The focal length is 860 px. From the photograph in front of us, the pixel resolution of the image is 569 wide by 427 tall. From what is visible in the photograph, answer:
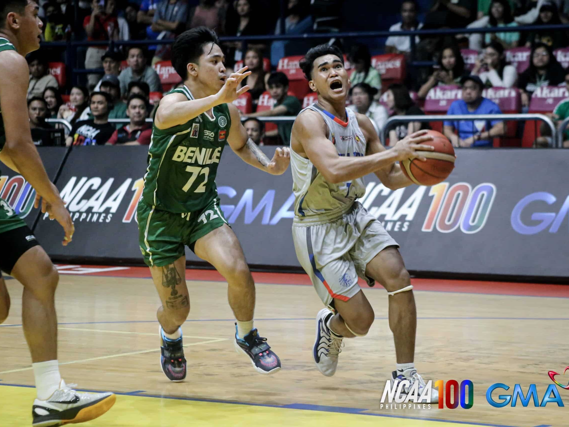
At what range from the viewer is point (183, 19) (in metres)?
15.3

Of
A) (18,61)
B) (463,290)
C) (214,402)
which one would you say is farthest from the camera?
(463,290)

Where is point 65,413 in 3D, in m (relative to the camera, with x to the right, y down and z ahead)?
(-1.03, 0.94, 4.06)

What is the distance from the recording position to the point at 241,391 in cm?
502

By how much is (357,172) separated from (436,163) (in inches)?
17.0

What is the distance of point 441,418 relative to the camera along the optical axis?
14.2ft

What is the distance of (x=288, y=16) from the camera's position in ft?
48.2

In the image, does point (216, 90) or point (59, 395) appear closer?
point (59, 395)

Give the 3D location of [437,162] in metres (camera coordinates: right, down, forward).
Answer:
(0.82, -0.27, 4.60)

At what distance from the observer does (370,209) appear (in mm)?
10378

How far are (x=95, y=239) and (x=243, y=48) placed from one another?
403 cm

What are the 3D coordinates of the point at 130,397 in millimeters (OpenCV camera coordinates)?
(-856, 1026, 4806)

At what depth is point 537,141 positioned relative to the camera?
10.1 metres

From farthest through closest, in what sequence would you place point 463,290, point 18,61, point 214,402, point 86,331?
point 463,290 > point 86,331 > point 214,402 > point 18,61

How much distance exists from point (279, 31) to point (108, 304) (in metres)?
7.12

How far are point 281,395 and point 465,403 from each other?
1022 millimetres

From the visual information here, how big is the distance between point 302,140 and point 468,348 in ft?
7.20

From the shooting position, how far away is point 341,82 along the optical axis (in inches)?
207

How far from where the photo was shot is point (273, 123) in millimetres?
12039

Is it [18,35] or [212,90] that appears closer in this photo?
[18,35]

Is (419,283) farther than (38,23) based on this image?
Yes

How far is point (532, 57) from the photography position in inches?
466

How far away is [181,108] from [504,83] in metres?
7.75
